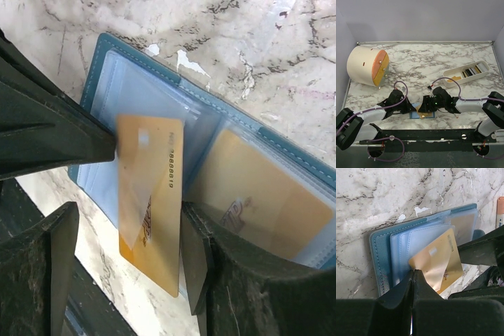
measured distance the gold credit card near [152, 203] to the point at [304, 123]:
8 centimeters
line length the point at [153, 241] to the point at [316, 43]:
11 centimeters
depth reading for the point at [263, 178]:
13 centimeters
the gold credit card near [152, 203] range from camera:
15 centimeters
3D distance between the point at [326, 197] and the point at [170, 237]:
7 centimeters
